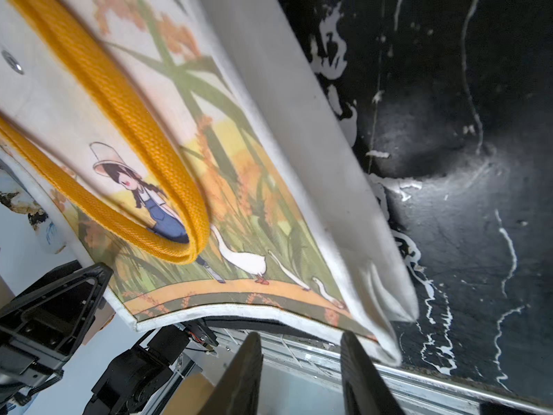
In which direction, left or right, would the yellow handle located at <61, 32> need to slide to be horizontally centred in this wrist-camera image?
right
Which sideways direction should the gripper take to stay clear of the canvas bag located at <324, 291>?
left
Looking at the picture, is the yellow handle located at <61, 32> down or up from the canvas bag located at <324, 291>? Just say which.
up
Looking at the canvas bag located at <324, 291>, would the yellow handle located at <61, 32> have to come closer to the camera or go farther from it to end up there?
farther
